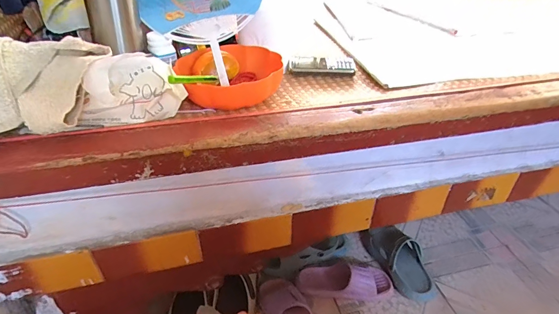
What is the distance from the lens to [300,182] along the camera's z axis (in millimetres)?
542

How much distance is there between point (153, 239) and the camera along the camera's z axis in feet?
1.657

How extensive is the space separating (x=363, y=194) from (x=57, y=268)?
0.473m

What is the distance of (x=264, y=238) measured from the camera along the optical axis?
58.1cm

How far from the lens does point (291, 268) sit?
37.58 inches

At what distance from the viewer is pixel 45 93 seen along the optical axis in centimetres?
43.7

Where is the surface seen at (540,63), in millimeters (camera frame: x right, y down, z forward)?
(603, -215, 783)

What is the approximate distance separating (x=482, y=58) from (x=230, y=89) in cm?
88.1

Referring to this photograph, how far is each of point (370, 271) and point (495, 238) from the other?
0.445m

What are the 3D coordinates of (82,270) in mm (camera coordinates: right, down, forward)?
(-286, 165, 494)

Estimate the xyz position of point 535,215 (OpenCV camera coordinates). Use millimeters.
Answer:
(840, 192, 1115)

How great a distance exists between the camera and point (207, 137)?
441 mm

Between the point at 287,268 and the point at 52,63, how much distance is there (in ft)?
2.410

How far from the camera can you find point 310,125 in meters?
0.466

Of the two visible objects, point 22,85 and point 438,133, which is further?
point 438,133

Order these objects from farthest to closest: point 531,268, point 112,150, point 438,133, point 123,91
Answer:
1. point 531,268
2. point 438,133
3. point 123,91
4. point 112,150

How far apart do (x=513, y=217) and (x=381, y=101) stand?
35.84 inches

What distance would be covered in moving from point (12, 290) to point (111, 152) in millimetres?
275

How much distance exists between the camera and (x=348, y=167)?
54.6cm

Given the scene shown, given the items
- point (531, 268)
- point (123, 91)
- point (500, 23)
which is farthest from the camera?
point (531, 268)

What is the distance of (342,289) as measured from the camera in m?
0.909

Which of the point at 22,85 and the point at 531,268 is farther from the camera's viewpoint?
the point at 531,268

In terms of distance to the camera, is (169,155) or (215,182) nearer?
(169,155)
